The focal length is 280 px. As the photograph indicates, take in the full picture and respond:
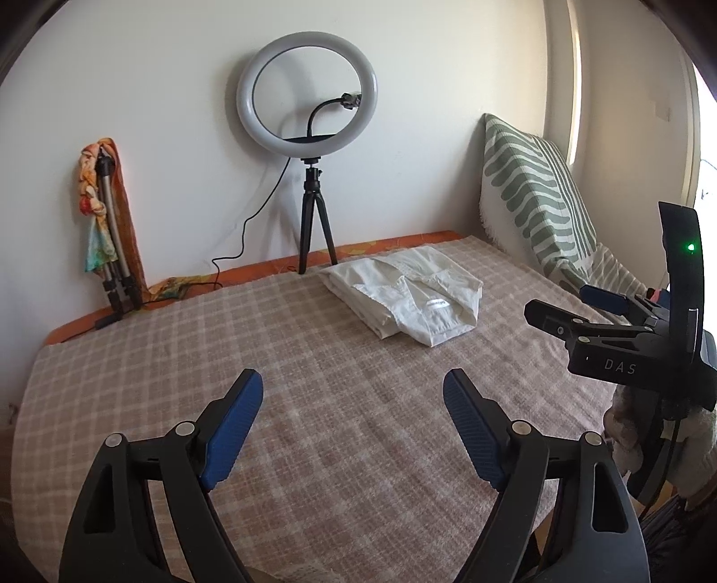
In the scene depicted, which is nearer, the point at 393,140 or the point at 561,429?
the point at 561,429

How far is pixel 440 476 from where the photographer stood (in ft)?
0.718

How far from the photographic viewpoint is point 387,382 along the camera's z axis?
0.325 meters

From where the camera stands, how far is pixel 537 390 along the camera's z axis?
29.7 cm

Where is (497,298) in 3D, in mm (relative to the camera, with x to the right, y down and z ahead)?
(290, 7, 485)

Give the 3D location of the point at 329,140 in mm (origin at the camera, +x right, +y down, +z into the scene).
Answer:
(-37, -276, 437)

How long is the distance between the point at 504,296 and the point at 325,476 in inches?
18.14

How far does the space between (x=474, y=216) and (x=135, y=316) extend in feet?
3.244

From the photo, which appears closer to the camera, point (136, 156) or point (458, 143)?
point (136, 156)

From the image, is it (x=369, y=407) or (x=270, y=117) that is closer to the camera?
(x=369, y=407)

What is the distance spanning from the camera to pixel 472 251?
2.181ft

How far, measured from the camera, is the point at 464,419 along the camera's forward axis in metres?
0.084

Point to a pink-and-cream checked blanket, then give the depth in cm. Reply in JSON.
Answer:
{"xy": [314, 404], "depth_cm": 29.7}

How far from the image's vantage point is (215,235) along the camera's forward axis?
0.505 meters

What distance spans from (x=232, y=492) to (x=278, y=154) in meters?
0.548

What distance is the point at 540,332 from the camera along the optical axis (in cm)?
39.5

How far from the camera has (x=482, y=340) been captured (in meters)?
0.387

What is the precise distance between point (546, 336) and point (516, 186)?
0.461 meters
